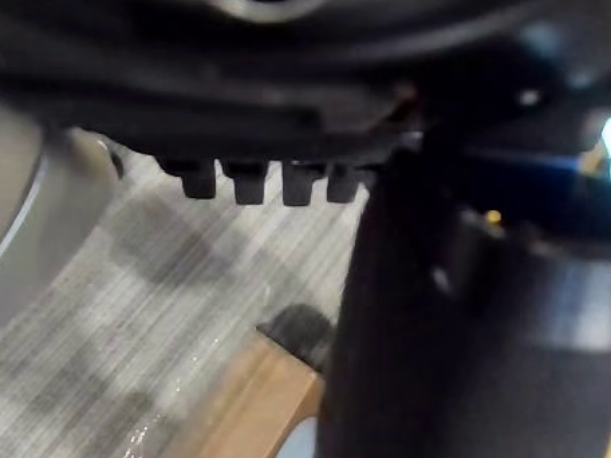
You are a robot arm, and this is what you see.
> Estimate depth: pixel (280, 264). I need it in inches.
About 32.5 inches
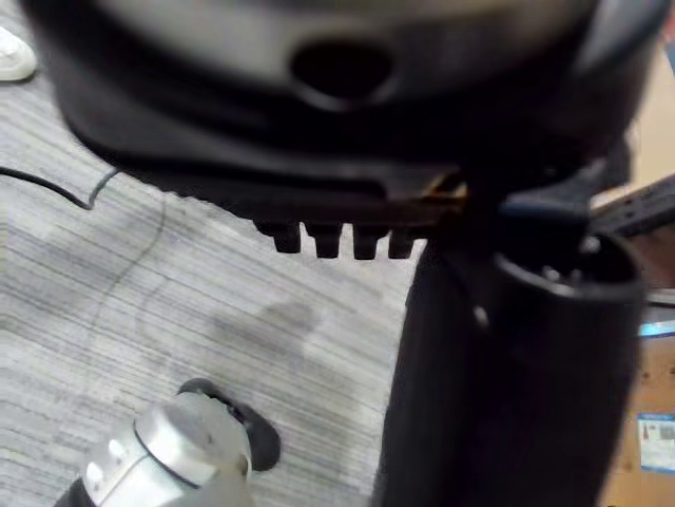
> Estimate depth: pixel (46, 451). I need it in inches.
About 17.7 inches
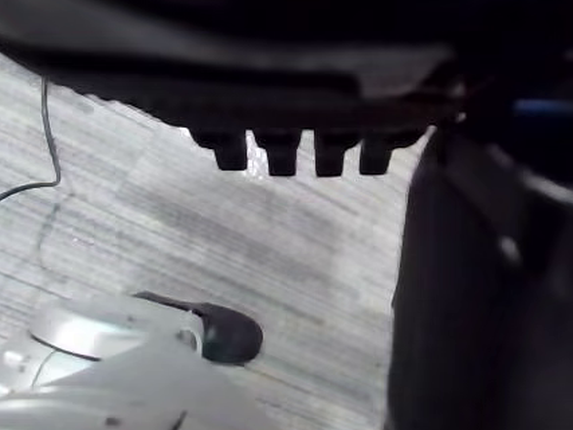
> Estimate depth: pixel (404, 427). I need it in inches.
About 2.4 inches
